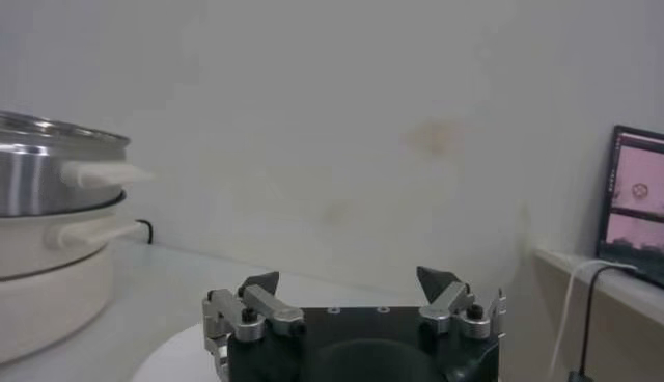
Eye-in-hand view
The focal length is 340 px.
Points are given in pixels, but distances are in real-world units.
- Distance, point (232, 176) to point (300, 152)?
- 14.2 cm
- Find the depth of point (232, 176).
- 67.5 cm
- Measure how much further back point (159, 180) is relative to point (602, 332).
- 19.2 cm
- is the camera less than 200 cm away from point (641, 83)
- yes
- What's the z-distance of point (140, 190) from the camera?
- 68.4 cm
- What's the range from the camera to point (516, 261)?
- 68.1 cm
